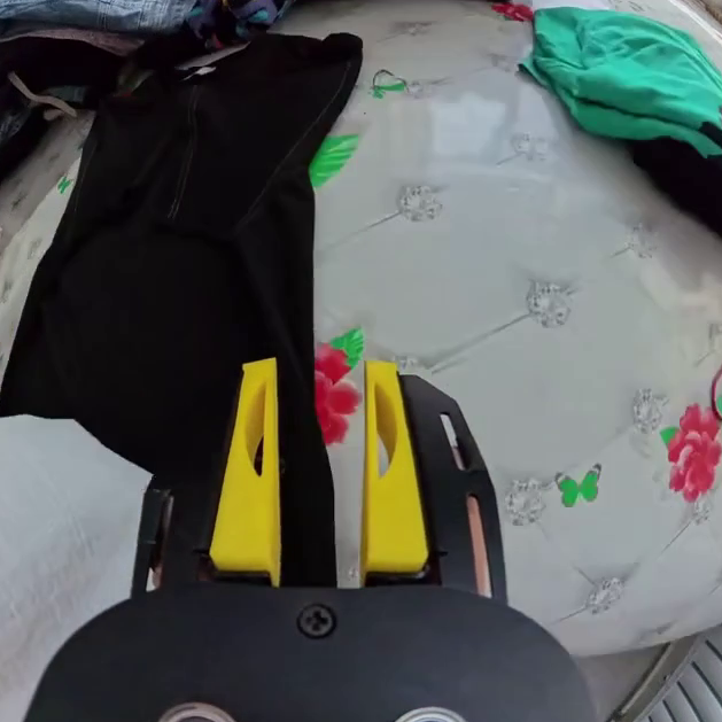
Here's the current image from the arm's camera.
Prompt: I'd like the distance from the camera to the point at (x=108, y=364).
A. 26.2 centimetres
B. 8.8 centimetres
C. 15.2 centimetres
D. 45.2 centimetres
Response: A.

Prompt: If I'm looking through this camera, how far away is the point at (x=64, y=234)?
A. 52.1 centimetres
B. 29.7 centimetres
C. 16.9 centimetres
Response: B.

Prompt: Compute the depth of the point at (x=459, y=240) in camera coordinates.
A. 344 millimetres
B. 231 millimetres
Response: B.

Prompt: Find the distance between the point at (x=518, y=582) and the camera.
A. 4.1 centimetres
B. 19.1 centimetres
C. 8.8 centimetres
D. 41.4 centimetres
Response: B.

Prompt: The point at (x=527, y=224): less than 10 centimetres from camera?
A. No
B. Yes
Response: A.

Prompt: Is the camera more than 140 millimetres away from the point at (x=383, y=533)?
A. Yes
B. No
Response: B.

